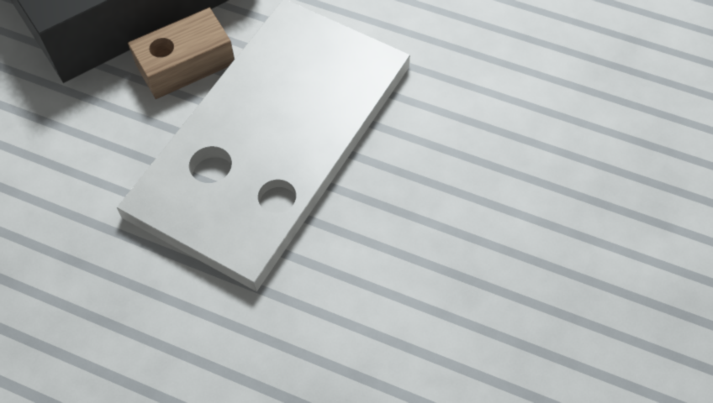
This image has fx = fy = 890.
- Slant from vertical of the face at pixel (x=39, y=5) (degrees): 90°
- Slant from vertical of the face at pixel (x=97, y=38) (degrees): 0°
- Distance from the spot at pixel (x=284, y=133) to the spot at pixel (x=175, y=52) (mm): 107 millimeters
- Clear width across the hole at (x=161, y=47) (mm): 19 millimeters
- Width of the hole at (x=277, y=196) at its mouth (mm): 27 millimeters
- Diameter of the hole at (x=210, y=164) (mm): 31 millimeters
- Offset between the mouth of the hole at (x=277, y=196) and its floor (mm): 11 millimeters
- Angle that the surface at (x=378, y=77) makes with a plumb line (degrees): 90°
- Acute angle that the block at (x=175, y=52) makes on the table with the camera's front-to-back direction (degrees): 61°
